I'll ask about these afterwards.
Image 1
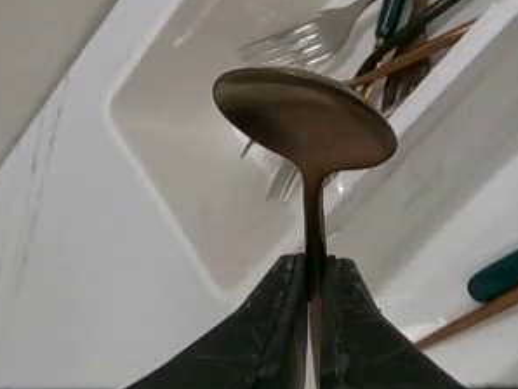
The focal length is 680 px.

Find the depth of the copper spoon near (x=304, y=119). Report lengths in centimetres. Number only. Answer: 11.9
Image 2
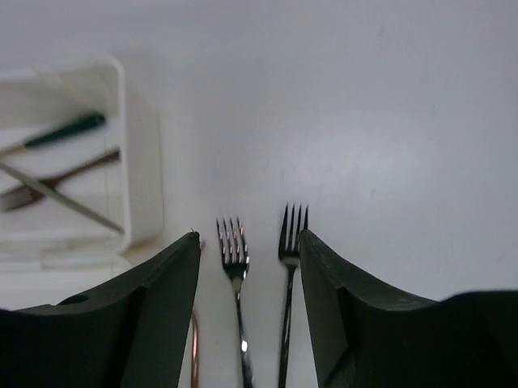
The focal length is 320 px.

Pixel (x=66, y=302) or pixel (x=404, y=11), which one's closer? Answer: pixel (x=66, y=302)
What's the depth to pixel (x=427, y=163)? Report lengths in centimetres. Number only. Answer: 27.8
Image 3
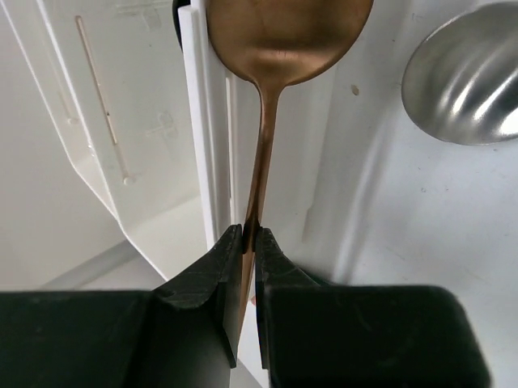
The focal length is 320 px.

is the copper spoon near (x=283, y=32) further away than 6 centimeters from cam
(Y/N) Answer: Y.
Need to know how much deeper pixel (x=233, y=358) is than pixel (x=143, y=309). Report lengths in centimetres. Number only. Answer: 5.6
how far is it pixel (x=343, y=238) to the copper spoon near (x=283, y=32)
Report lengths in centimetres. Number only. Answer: 14.9
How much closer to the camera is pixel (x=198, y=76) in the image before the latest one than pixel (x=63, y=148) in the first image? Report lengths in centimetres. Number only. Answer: 24.8
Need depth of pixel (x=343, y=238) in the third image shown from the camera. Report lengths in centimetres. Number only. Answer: 21.8
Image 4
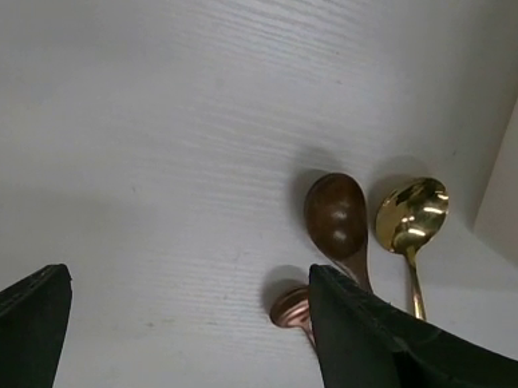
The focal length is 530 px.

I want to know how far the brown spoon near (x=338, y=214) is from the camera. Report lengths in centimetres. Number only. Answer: 25.1
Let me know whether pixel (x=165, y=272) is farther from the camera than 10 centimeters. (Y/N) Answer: Y.
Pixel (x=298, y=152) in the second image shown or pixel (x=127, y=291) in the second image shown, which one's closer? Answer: pixel (x=127, y=291) in the second image shown
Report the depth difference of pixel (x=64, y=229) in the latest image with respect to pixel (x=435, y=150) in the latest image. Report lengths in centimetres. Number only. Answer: -4.4
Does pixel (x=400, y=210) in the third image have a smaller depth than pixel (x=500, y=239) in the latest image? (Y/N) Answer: Y.
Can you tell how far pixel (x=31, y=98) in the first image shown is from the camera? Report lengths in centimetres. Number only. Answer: 55.8
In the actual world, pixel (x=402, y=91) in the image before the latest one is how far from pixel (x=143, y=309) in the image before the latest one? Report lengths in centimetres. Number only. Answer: 13.9
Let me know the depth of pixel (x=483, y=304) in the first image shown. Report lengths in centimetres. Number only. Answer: 31.5
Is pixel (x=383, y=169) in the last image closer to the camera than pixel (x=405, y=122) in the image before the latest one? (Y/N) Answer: N.
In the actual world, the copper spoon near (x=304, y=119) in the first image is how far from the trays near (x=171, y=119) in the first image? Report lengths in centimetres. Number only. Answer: 27.8
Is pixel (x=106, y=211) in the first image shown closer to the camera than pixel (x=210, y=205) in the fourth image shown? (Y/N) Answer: N.
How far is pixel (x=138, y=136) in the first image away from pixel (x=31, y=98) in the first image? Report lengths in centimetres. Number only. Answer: 22.3
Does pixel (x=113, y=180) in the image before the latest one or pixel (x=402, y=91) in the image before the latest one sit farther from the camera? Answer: pixel (x=113, y=180) in the image before the latest one
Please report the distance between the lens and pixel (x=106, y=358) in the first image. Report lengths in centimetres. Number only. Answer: 50.1
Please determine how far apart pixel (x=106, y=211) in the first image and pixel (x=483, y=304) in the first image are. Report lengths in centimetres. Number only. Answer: 29.6
